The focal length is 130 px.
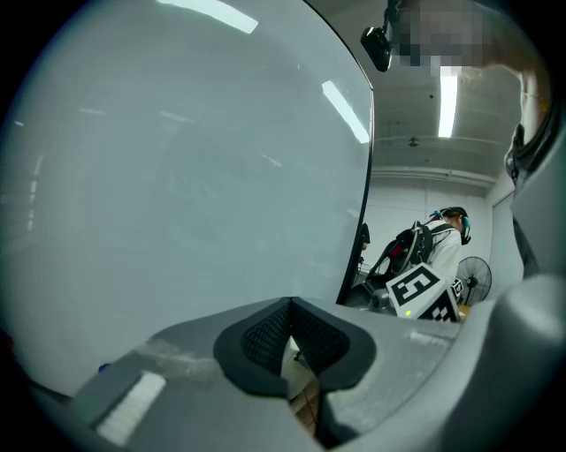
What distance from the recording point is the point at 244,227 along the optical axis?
131 millimetres

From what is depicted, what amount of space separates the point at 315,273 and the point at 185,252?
198mm

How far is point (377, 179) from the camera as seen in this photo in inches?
79.84

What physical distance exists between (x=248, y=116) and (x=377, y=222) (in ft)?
7.921

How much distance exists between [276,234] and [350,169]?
21.8cm

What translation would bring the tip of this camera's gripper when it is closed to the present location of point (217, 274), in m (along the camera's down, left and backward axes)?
(-0.007, 0.073, -0.009)

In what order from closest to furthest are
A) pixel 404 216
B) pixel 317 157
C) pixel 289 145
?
1. pixel 289 145
2. pixel 317 157
3. pixel 404 216

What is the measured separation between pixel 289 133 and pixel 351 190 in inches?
7.20

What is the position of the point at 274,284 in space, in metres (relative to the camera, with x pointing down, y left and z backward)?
(0.077, 0.013, -0.172)

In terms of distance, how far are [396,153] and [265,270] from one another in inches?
105.90

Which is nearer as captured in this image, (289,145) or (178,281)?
(178,281)

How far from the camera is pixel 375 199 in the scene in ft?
6.584

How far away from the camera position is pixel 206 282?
0.369ft

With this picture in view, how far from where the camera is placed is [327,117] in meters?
0.185

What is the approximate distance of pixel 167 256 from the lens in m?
0.087

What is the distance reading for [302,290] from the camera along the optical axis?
0.210 metres

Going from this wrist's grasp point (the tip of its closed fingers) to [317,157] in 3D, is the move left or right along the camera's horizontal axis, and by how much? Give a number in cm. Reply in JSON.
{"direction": "right", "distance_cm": 4.3}

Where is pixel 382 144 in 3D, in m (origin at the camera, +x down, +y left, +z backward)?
(-1.370, -1.611, -1.681)

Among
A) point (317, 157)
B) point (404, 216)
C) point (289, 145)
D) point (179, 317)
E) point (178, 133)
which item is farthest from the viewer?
point (404, 216)

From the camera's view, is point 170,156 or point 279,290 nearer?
point 170,156

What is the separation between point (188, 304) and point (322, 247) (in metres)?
0.205

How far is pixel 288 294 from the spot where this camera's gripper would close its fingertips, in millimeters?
96

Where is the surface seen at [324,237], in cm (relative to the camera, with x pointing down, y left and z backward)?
(1.6, -7.0, -22.6)

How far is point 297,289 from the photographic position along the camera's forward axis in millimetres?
203

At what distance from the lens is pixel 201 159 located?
0.305 feet

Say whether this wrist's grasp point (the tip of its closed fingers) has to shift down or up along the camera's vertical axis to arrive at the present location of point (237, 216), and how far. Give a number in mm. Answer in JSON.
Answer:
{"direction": "up", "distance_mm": 64}
